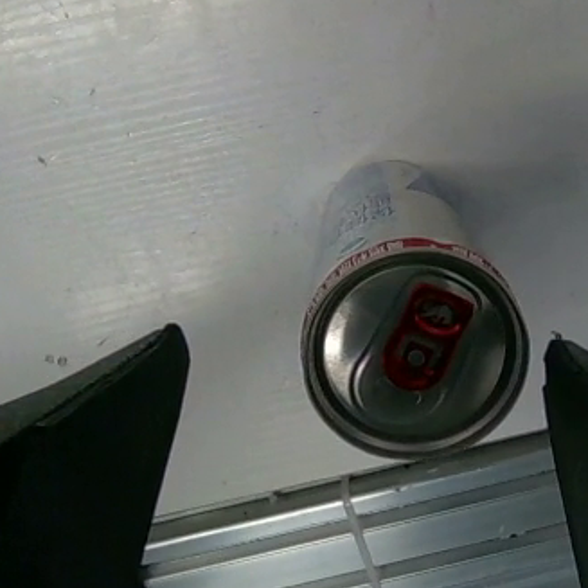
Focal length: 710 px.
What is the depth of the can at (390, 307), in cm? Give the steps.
True size ~ 4.8 cm
Opposite edges: (316, 294), (526, 333)
Apparent size = sqrt((526 - 316)**2 + (333 - 294)**2) = 214 px
Distance from the camera = focal length * true size / apparent size = 710 * 4.8 / 214 = 15.9 cm
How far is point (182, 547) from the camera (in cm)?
32.1
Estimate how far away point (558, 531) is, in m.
0.33
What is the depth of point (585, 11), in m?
0.27
